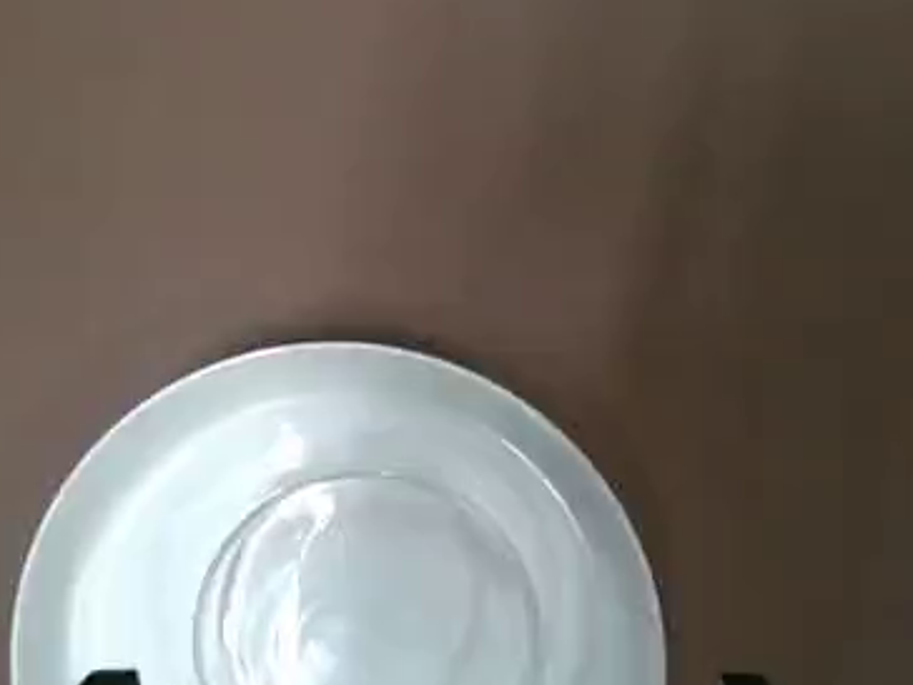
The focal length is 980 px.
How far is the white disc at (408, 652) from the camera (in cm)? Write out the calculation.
Actual size ≈ 18.3 cm
Opposite edges: (13, 652), (663, 652)
Size in the image = 663 - 13 = 650 px
Depth = focal length · actual size / size in the image = 980 · 18.3 / 650 = 27.6 cm
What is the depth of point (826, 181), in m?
0.276
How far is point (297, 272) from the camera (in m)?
0.278
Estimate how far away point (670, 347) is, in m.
0.278
